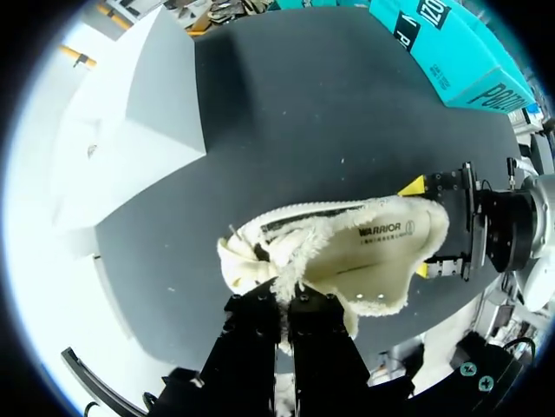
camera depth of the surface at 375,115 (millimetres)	198
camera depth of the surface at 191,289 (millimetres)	240
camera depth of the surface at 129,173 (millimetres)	165
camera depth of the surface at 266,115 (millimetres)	214
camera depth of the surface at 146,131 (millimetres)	114
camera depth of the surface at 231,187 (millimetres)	224
